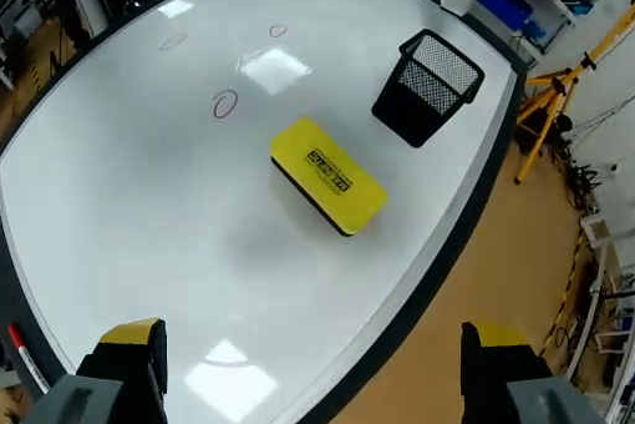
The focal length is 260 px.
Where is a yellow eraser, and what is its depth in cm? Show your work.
Location: (309, 156)
Edges: (282, 130), (370, 219)
Apparent span = √((370 − 282)² + (219 − 130)²) = 125 px
Real span ≈ 11.0 cm
Depth = focal length × real span ÷ apparent span = 260 × 11.0 ÷ 125 = 22.9 cm
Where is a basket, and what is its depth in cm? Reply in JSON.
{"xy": [433, 80], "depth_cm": 19.2}
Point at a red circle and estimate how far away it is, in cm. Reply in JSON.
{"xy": [230, 94], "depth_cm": 26.5}
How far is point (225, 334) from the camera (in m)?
0.20
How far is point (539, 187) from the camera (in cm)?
133.8
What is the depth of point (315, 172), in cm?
22.3
